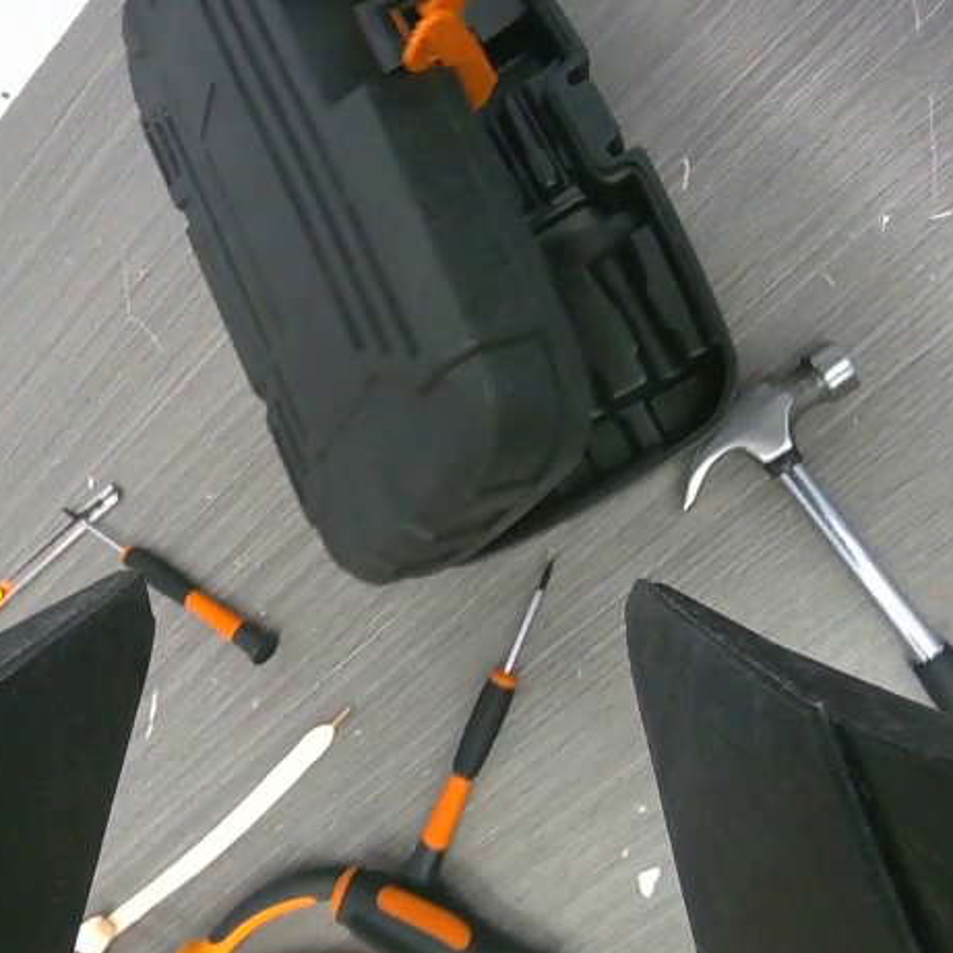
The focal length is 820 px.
if the tool case near (466, 298) stays where it is, does the gripper have to go left to line up with it? Return a boolean.
False

To get to the orange latch near (443, 40), what vertical direction in the photo does the tool case near (466, 298) need to move in?
Up.

In the camera image, which side of the orange latch near (443, 40) is the gripper on: left or right?
Left.

